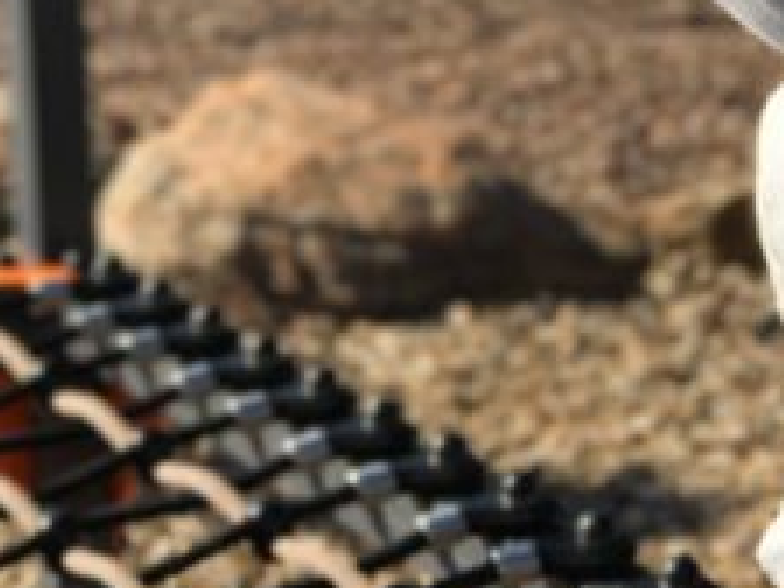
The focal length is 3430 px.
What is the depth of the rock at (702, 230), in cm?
525.0
